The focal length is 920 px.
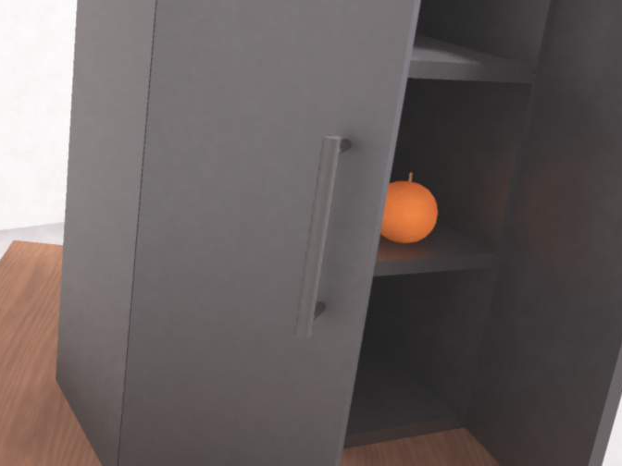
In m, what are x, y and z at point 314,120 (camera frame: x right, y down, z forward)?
(0.002, -0.073, 0.595)

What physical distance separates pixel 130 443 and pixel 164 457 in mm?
30

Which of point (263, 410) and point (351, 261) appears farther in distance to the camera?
point (263, 410)

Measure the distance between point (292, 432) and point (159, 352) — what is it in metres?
0.117

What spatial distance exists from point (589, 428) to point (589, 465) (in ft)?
0.099

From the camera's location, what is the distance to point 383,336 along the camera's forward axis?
1032mm

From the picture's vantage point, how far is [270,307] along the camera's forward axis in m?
0.641

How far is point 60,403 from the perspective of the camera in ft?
2.829

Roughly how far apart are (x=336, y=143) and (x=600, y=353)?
1.050ft

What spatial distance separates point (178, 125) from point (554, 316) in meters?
0.372

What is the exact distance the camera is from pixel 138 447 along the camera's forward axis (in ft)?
2.352

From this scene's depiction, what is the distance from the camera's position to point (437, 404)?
3.082 ft

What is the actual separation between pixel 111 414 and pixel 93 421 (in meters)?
0.056

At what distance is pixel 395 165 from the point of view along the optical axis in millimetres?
999

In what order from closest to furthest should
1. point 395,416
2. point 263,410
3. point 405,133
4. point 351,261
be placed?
point 351,261 < point 263,410 < point 395,416 < point 405,133

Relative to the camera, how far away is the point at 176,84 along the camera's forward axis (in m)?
0.624

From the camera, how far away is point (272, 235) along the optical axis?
0.627m

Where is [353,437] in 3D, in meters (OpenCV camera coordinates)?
(0.039, 0.192, 0.861)

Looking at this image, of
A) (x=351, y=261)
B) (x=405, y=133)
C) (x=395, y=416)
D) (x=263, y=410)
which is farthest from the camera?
(x=405, y=133)

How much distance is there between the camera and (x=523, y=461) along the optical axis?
835 mm

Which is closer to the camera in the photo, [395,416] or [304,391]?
[304,391]

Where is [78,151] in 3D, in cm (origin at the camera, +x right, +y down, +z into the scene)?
(-20.5, -7.2, 80.1)
